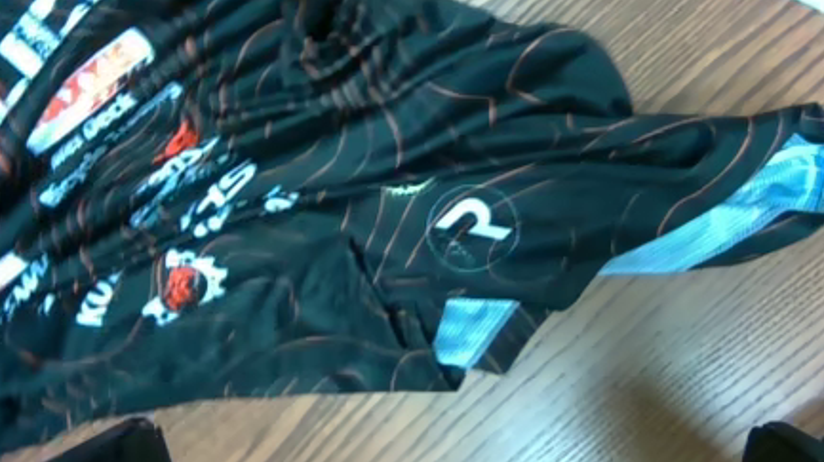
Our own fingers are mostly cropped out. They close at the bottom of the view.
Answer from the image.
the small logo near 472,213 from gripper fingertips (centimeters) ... 21.7
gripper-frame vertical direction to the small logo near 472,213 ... down
